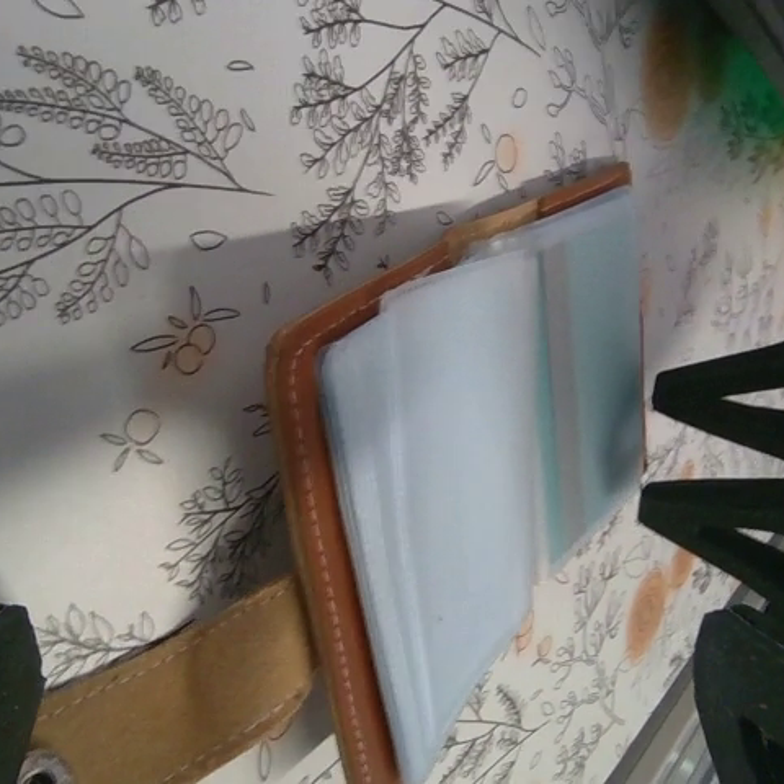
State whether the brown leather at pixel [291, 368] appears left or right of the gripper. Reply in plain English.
Looks like left.
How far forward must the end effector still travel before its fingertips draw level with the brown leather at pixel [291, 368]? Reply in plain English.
2.6 cm along the approach axis.
